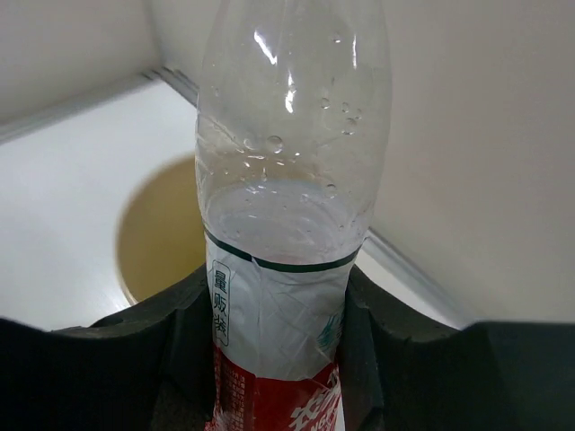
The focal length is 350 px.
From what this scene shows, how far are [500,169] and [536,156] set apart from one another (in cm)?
4.2

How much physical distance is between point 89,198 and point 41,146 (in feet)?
0.608

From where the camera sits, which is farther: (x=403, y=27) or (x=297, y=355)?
(x=403, y=27)

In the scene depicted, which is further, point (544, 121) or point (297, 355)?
point (544, 121)

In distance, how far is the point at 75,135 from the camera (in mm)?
743

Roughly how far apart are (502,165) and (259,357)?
1.331ft

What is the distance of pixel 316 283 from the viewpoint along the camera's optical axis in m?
0.097

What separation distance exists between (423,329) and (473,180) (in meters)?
0.430

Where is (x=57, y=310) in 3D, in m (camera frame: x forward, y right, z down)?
(0.523, -0.358, 0.146)

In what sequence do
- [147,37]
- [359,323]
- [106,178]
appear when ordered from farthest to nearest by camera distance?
[147,37] → [106,178] → [359,323]

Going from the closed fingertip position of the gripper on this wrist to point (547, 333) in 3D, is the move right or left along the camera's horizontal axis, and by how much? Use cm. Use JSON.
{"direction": "right", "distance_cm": 3.0}

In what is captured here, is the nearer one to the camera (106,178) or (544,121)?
(544,121)

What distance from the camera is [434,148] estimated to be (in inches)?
18.27

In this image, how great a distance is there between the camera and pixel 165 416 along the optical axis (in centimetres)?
7.6

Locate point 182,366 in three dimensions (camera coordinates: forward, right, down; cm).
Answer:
(8.2, -2.7, 3.6)

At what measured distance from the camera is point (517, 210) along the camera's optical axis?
419 millimetres

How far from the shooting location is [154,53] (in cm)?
87.9

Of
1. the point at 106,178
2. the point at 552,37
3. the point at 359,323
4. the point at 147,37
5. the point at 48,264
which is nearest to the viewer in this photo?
the point at 359,323

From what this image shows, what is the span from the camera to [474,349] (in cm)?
3.8

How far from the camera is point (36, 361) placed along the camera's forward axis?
4.1cm

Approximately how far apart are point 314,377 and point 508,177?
0.395m

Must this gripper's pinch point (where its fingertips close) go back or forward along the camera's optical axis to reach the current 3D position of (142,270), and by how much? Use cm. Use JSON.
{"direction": "forward", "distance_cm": 20.8}

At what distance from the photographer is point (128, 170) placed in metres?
0.701

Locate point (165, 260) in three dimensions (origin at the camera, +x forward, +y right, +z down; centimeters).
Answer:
(41.5, -15.3, 5.7)

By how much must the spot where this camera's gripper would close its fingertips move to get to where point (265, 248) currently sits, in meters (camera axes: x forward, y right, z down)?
(-0.055, -0.002, -0.010)

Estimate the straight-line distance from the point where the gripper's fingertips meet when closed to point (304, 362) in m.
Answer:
0.052

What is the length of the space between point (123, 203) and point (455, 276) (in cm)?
59.2
